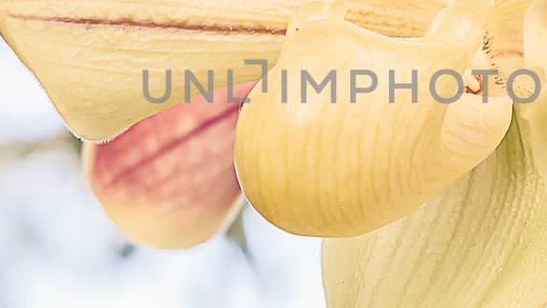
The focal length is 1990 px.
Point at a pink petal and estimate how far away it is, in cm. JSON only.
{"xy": [171, 172], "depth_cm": 32.6}
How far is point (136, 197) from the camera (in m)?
0.324
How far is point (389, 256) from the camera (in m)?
0.274
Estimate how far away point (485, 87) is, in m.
0.254
